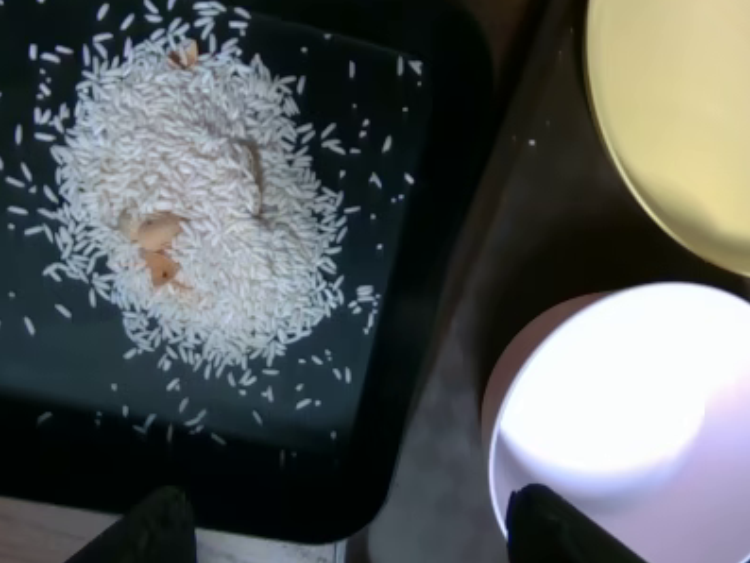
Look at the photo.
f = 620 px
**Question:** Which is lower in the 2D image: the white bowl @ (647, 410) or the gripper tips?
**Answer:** The gripper tips are lower in the 2D image.

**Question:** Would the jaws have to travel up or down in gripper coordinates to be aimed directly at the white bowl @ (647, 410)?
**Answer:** Shift down.

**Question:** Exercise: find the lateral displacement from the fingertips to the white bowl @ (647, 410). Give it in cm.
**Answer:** Estimate: 12.7 cm right.

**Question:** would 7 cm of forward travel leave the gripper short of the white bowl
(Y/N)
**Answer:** Y.

